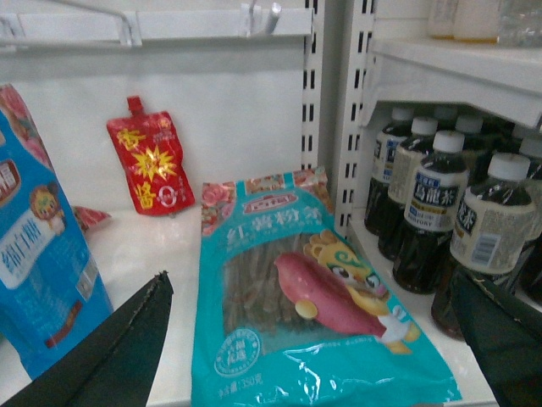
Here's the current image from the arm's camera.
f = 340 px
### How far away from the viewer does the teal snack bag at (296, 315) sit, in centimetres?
It's 30.0 centimetres away.

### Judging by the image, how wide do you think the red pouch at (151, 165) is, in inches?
About 3.6 inches across.

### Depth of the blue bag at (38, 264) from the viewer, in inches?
That's 10.5 inches.

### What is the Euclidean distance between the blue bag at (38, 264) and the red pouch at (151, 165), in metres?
~0.261 metres

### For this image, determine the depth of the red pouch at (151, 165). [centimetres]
Close to 50.2 centimetres.

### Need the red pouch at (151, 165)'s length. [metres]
0.176 metres or so.

